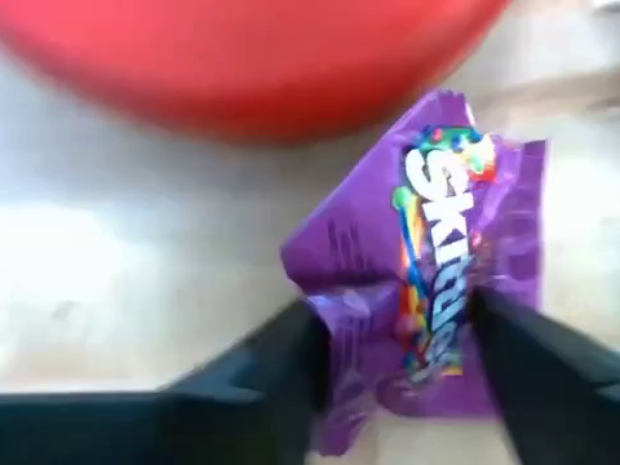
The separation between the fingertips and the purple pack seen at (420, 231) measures 3.3 cm.
